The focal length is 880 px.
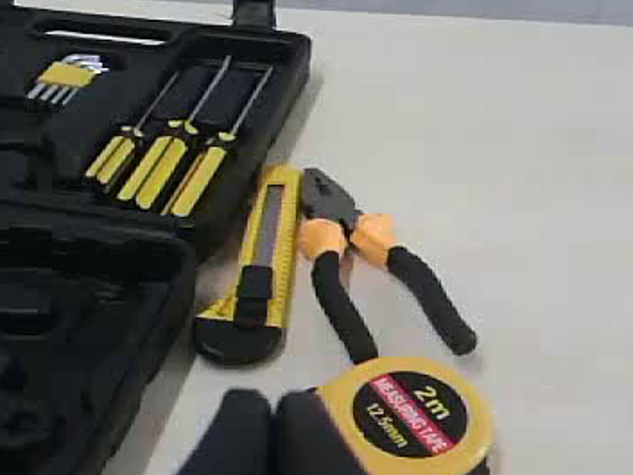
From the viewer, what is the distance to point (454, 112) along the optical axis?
0.530m

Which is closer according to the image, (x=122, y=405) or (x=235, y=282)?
(x=122, y=405)

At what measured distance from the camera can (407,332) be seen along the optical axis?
378 millimetres

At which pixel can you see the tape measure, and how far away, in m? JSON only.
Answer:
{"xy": [407, 423], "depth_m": 0.311}

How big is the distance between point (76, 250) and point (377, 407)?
6.08 inches

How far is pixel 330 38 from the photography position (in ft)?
2.009

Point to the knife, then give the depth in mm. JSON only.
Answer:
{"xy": [259, 271], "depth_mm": 389}

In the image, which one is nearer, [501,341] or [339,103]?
[501,341]

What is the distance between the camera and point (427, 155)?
0.491 meters

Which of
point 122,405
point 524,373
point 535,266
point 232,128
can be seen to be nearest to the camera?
point 122,405

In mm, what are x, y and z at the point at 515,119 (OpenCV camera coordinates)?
(115, -69, 523)

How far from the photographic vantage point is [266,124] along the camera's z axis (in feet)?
1.565

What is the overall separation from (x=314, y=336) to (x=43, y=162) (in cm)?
18.5

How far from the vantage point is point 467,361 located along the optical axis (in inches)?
14.36

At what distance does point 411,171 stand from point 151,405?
206 millimetres

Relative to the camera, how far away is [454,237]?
431 mm

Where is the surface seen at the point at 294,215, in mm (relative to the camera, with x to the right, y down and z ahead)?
(-11, -11, 436)

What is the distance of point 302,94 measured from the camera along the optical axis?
1.787ft

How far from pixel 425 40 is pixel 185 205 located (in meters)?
0.268
